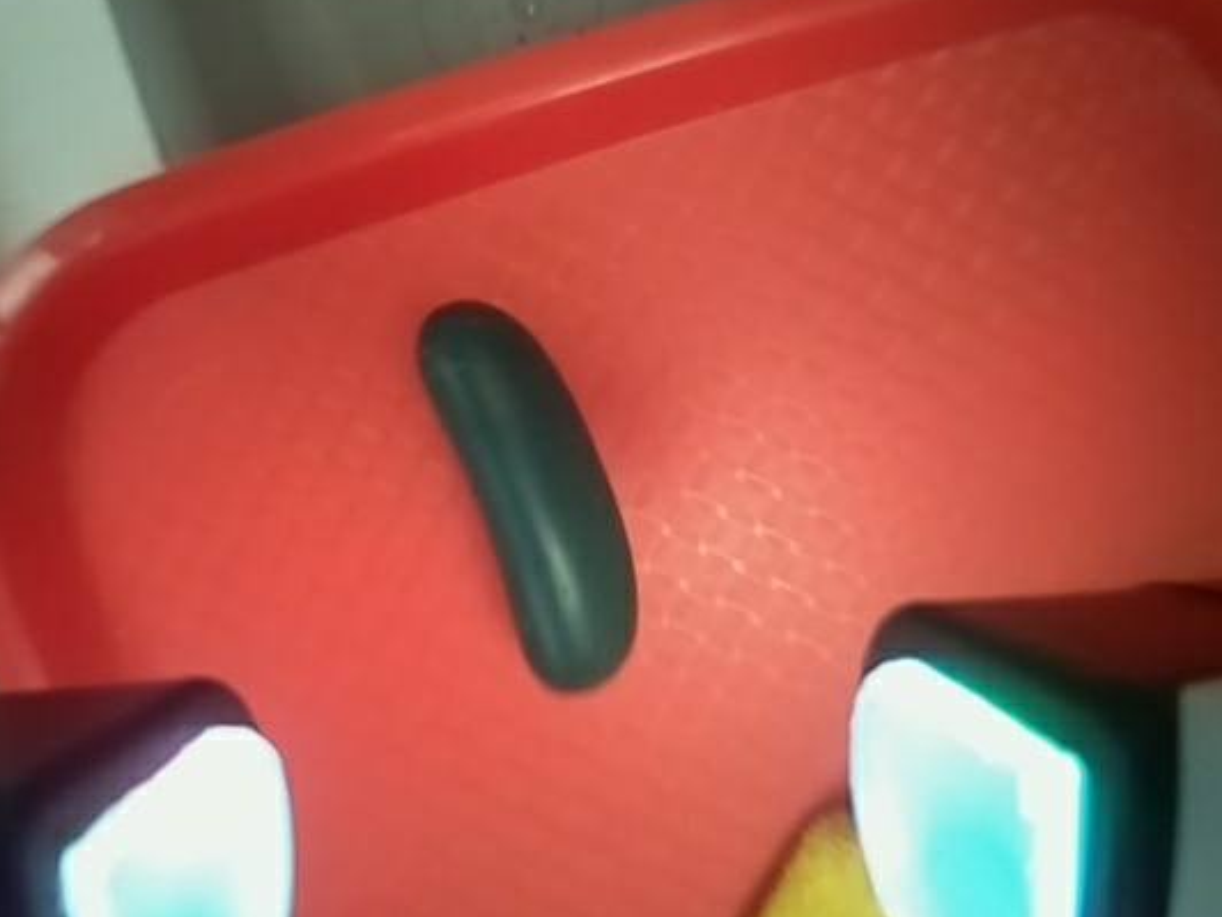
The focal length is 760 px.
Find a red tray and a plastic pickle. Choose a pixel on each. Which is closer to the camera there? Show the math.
Red tray: at (975, 272), depth ≈ 16.8 cm
Plastic pickle: at (527, 490), depth ≈ 14.3 cm
Depths: 14.3 < 16.8
Closer to the camera: plastic pickle
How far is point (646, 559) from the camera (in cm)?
16.9
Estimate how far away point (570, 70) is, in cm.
14.5
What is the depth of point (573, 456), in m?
0.146
